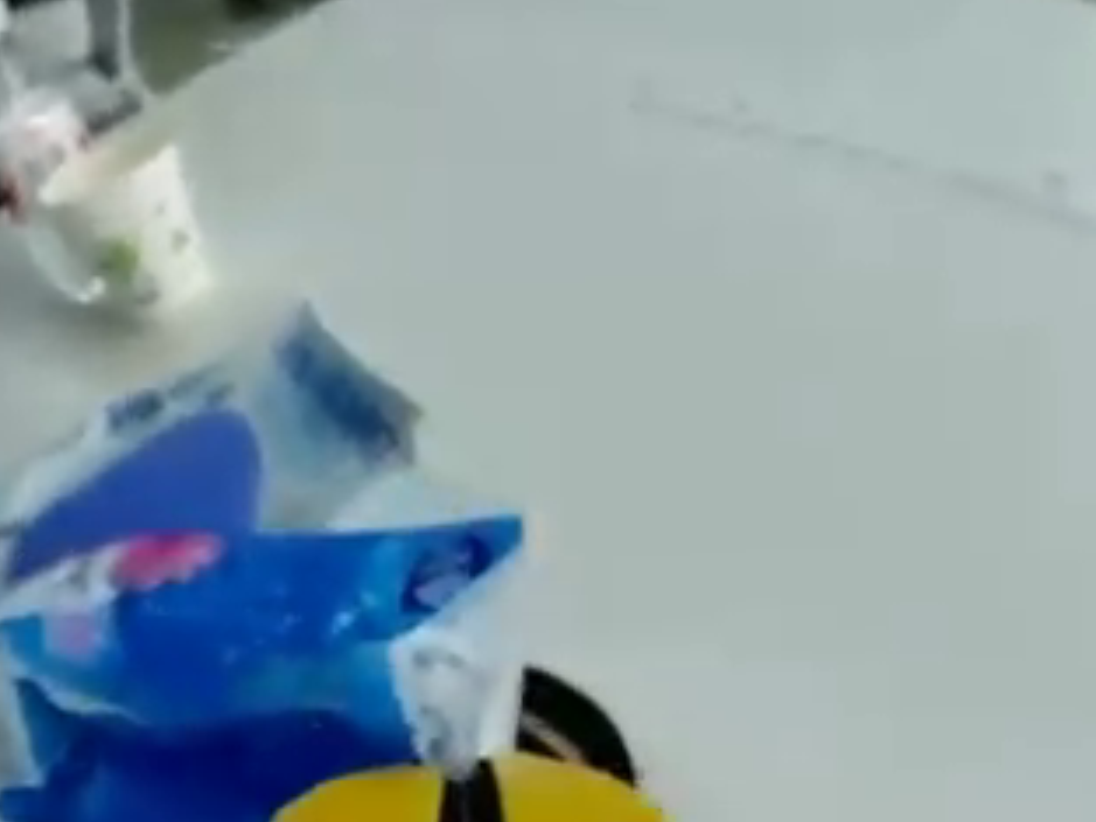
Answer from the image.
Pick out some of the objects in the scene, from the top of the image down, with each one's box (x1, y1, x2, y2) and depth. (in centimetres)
1. white paper cup: [35, 136, 214, 315], 29.5 cm
2. black tape roll: [518, 665, 637, 787], 17.3 cm

